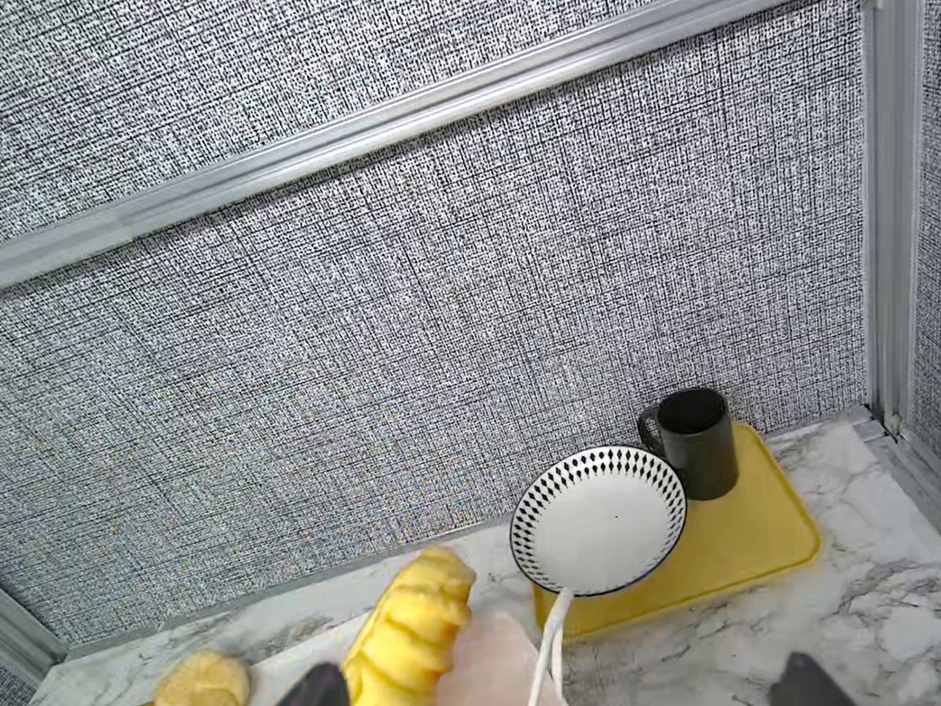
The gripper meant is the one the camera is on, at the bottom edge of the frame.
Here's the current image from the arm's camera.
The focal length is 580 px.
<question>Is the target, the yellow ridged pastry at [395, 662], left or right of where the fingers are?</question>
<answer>Left.</answer>
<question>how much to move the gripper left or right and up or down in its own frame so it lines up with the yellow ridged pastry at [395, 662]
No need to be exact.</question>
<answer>8 cm to the left / 16 cm down.</answer>
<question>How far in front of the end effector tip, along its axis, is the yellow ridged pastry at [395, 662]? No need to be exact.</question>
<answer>13 cm.</answer>
